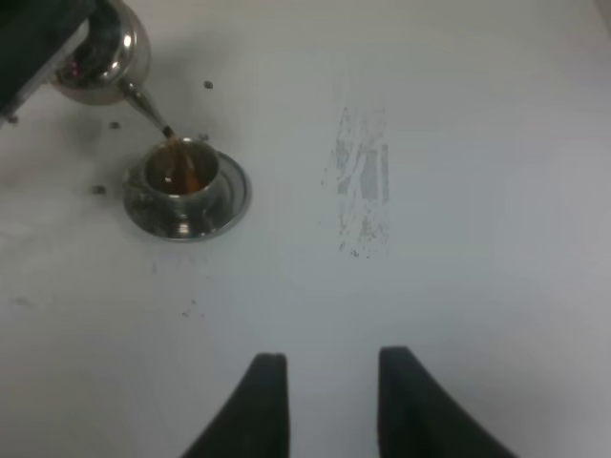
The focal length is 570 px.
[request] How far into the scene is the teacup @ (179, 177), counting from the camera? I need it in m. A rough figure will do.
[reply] 0.43 meters
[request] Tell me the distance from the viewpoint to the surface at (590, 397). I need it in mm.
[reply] 381 millimeters
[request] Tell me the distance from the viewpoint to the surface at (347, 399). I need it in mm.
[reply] 370 millimeters
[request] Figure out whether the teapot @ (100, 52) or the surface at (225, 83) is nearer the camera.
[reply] the teapot @ (100, 52)
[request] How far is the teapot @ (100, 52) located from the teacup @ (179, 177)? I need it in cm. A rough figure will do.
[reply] 12 centimeters
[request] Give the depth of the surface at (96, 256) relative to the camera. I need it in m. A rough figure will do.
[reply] 0.42 meters
